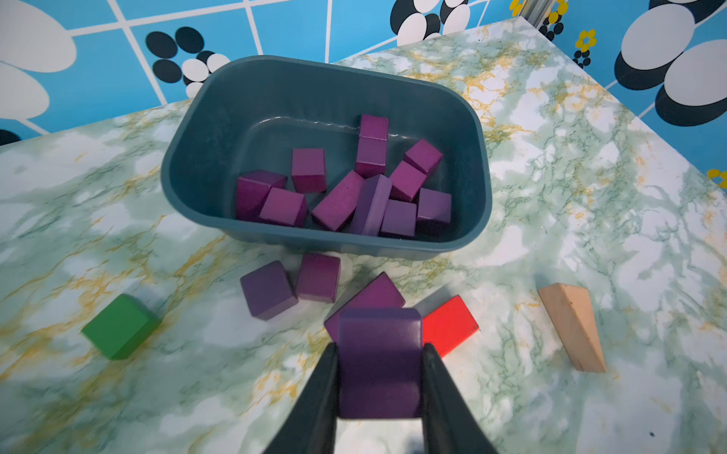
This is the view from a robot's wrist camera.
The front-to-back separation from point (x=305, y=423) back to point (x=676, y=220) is 0.241 metres.
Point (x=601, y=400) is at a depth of 0.208 metres.
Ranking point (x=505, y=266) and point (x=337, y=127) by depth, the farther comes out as point (x=337, y=127).
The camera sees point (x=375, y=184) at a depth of 0.225 metres.
